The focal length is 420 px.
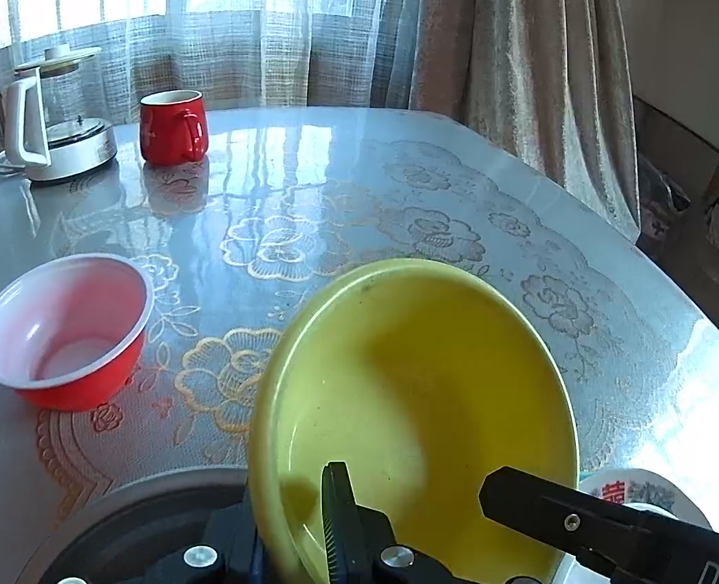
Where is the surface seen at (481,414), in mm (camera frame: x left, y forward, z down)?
(-47, 150, 44)

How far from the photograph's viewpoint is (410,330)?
0.144 metres

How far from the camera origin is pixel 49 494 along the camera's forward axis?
16.0cm

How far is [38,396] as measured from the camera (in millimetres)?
165

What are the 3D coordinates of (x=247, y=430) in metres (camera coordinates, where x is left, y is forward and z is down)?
(0.062, 0.221, 0.077)

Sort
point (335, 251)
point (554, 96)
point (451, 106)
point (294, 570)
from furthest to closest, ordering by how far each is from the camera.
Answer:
point (451, 106) → point (554, 96) → point (335, 251) → point (294, 570)

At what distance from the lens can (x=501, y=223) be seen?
498 millimetres

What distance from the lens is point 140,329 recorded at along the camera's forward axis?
0.645 feet

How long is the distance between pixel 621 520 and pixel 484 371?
7.6 cm

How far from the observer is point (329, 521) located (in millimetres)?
85

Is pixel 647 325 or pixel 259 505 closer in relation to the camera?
pixel 259 505

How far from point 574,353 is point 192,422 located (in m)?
0.306

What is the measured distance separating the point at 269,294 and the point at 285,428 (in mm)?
211

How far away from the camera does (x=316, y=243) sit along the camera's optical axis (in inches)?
15.07

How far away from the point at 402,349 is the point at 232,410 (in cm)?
13.1

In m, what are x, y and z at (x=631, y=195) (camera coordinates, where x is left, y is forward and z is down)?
(-1.049, 1.349, -0.407)

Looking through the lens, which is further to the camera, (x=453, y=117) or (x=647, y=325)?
(x=453, y=117)

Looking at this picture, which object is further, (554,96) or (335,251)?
(554,96)

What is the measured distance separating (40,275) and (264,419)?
0.760ft

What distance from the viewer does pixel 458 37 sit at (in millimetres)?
925

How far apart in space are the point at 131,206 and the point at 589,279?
51.4 centimetres

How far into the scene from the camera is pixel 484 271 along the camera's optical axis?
401 mm

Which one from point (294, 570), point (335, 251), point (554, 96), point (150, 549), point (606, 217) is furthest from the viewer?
point (606, 217)
